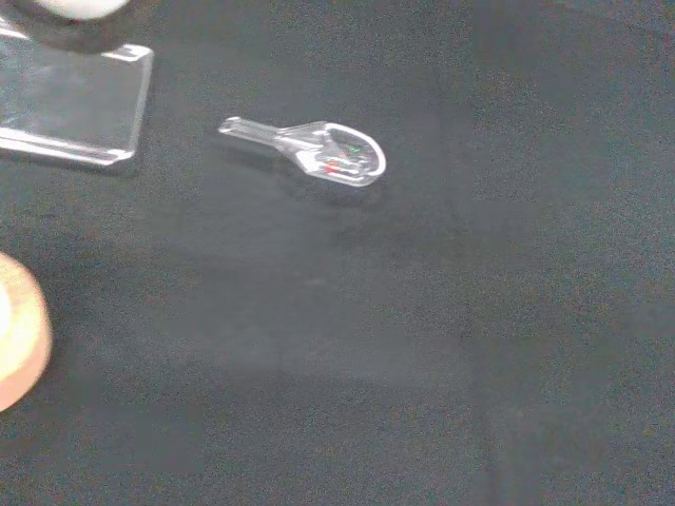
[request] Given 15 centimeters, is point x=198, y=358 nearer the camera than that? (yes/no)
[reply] no
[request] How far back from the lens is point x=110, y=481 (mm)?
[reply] Estimated at 292 millimeters.
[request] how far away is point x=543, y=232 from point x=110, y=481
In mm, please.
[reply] roughly 322 millimeters
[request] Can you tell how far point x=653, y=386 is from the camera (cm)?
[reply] I'd say 41.6 centimeters.
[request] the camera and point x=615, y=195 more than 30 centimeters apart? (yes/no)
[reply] yes
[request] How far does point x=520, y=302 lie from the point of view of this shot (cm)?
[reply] 42.1 centimeters, roughly.
